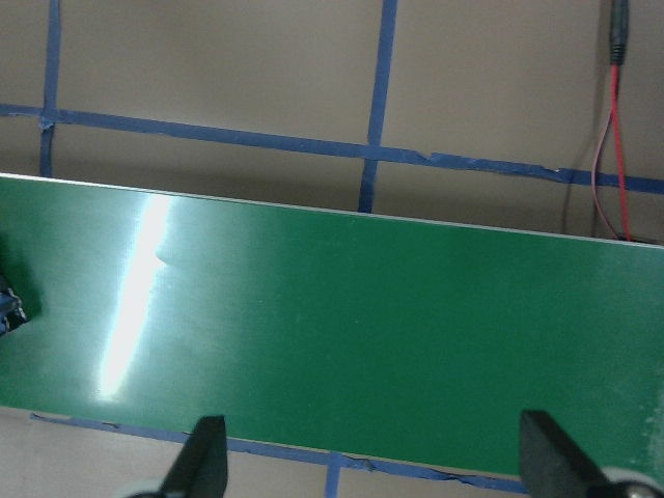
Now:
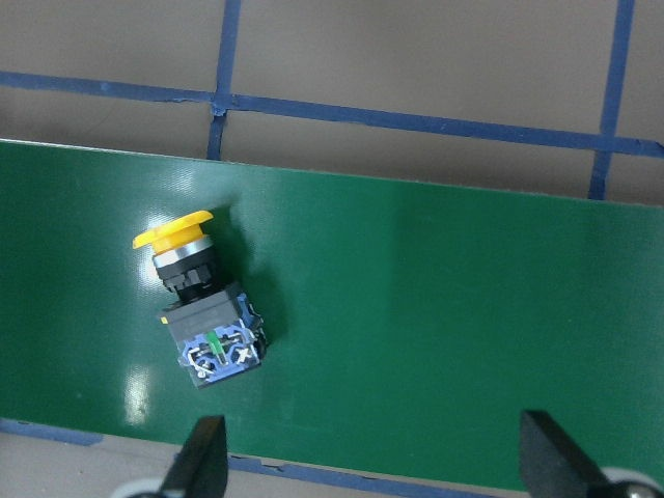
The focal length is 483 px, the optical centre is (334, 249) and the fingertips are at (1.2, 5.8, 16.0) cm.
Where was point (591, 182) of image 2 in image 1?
[362, 185]
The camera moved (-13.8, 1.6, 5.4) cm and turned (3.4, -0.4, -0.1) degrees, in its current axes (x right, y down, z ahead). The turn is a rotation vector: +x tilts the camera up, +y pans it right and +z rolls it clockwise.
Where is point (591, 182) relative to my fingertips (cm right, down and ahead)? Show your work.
In image 1: (362, 185)
Lens distortion: small
Corrected for the turn = (362, 185) rotated by (-3.4, 0.4, 0.1) degrees = (365, 214)
Disparity in x = 365 - 591 = -226 px
Pixels from centre = 365 - 334 = 31 px
Depth = (focal length · move right - pixels from centre · move ahead) / disparity = (483 · (-13.8) - 31 · 5.4) / (-226) = (-6665.4 - 167.4) / (-226) = -6832.8 / (-226) = 30.2 cm
Right of the camera = (x - centre x) · depth / focal length = (591 - 334) · 30.2 / 483 = 16.1 cm
Down from the camera = (y - centre y) · depth / focal length = (182 - 249) · 30.2 / 483 = -4.2 cm
From the fingertips = (right, down, depth) - fingertips = (16.1, -4.2, 30.2) - (1.2, 5.8, 16.0) = (14.9, -10.0, 14.2) cm
Would the fingertips close on that exact spot? no
